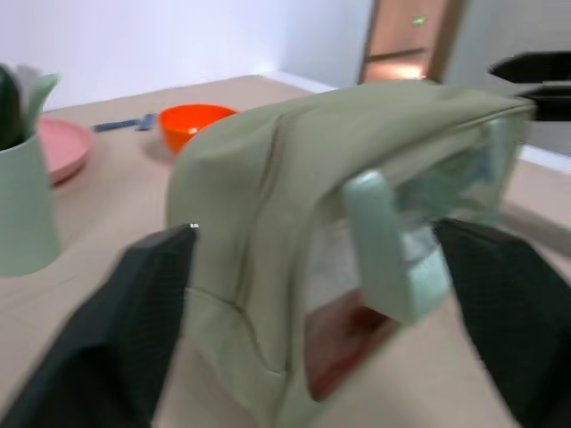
[request] the camera and the spot at pixel (480, 346) more than 20 cm apart? True or false?
[reply] false
[request] Do you think the spot at pixel (534, 269) or the spot at pixel (329, 199) is closer to the camera?
[reply] spot at pixel (534, 269)
[request] Estimate how far from the lens the spot at pixel (558, 94) is. (Unit: centimeters)
[reply] 27.0
